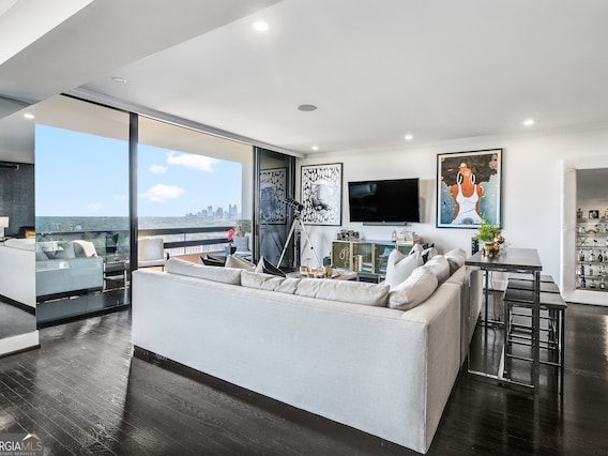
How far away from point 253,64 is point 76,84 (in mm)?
1367

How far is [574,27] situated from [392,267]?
84.1 inches

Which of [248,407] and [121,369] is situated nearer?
[248,407]

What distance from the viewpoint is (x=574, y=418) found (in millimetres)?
1952

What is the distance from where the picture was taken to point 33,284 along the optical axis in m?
3.24

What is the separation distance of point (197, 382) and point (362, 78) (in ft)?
9.41

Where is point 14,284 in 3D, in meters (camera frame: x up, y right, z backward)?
(-0.49, -2.54, -3.17)

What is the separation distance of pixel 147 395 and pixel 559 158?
5628mm

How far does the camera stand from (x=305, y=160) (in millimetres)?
7121

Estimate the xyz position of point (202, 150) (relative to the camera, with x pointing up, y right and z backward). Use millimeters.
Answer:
(1325, -1716, -6006)

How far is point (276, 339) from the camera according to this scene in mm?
2042

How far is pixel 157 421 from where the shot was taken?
1.97 m

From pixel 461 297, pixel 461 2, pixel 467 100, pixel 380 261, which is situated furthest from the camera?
pixel 380 261

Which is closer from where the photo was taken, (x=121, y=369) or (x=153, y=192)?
(x=121, y=369)

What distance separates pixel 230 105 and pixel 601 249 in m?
5.23

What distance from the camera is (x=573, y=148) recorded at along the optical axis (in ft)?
15.3

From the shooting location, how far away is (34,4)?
2.07m

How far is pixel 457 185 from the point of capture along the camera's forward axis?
5.46 meters

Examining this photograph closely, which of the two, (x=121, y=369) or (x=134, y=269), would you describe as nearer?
(x=121, y=369)

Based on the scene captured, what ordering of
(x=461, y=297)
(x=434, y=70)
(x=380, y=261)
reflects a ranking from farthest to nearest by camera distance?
(x=380, y=261), (x=434, y=70), (x=461, y=297)

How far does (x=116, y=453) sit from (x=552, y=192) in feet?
18.6

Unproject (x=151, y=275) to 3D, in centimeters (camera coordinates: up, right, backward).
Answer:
(-38, -122, -283)

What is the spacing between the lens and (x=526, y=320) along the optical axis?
3703 millimetres
